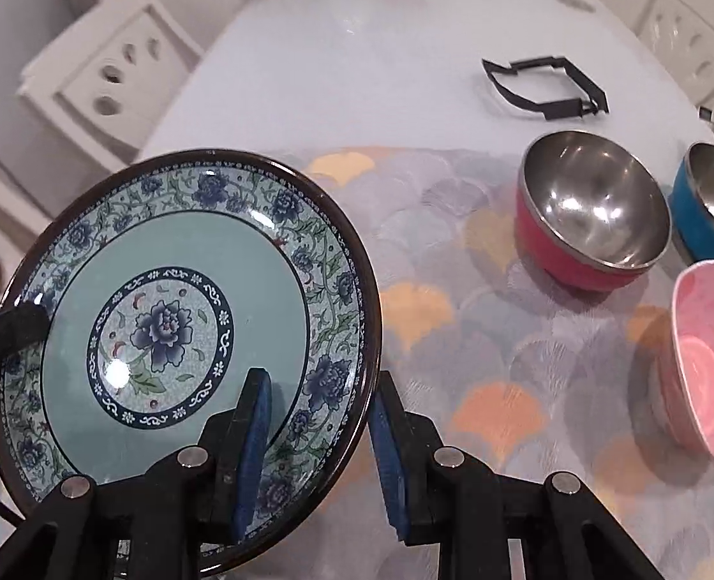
Out of the point at 281,231 and the placemat at pixel 500,341, the one further from the camera is the placemat at pixel 500,341.
The point at 78,220 lies at roughly 14 centimeters from the camera.
The bowls at pixel 589,213 are at a depth of 26 centimeters.
Comparing how far the point at 18,44 and the point at 103,341 are from the camera, the farther is the point at 18,44.
The distance from the camera to the point at 275,333 comes out to 13 centimeters.
